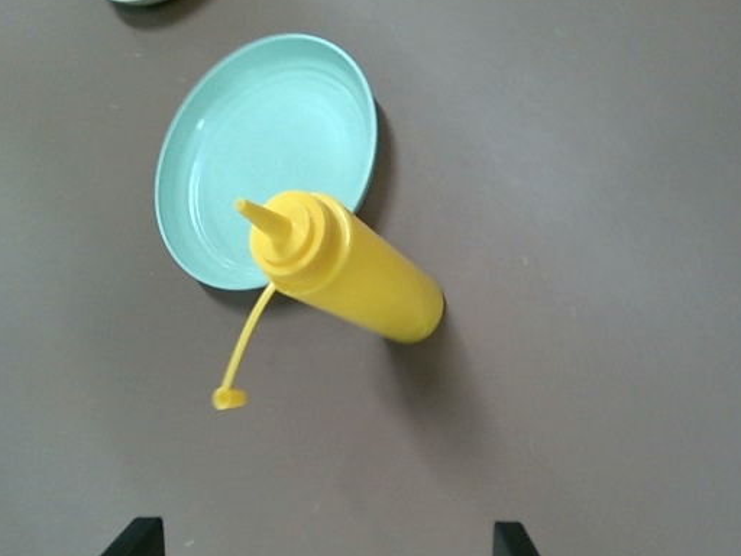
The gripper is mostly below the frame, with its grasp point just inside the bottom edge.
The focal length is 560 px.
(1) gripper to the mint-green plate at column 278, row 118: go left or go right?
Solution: For alignment with the mint-green plate at column 278, row 118, the direction of travel is left.
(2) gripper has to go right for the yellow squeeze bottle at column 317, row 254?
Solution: Nope.
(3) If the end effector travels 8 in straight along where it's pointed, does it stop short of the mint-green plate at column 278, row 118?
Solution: Yep.
